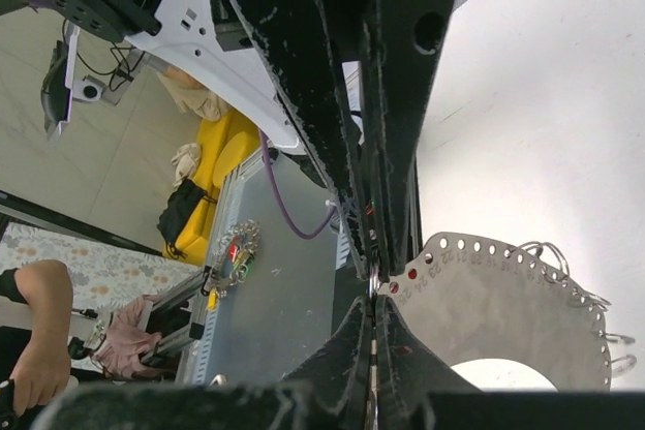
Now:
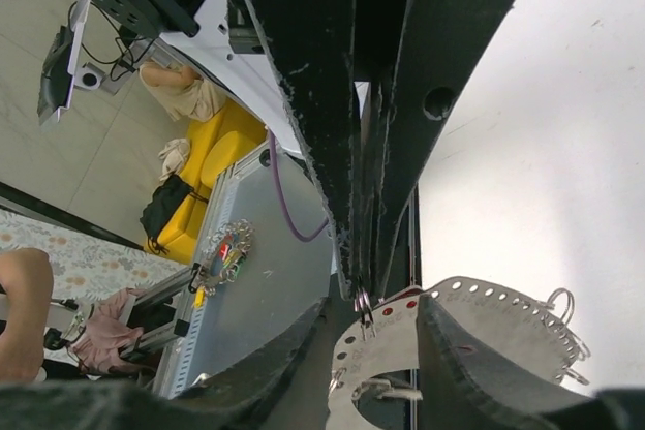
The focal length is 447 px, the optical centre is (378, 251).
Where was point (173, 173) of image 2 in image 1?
[186, 178]
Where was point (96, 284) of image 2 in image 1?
[119, 292]
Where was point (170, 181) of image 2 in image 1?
[183, 186]
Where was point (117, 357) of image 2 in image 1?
[138, 362]
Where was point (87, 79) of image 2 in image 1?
[88, 91]
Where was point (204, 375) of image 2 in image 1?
[219, 377]
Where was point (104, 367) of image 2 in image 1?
[127, 373]
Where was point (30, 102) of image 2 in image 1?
[41, 119]
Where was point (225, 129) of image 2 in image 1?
[234, 131]
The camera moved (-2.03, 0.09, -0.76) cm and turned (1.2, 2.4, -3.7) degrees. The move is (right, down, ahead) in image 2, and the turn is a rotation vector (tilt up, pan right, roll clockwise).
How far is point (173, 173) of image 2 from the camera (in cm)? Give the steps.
Match in image 1: (186, 178)
Lens distortion: small
Corrected for the turn = (186, 178) rotated by (-1.2, -2.4, 3.7) degrees = (169, 173)
Disparity in x = 169 - 173 = -4 px, too small to triangulate
Depth ~ 265.3 cm
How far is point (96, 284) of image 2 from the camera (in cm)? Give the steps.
Match in image 1: (119, 292)
Lens distortion: small
Corrected for the turn = (119, 292) rotated by (-1.2, -2.4, 3.7) degrees = (90, 285)
Disparity in x = 90 - 96 = -6 px, too small to triangulate
Depth ~ 224.5 cm
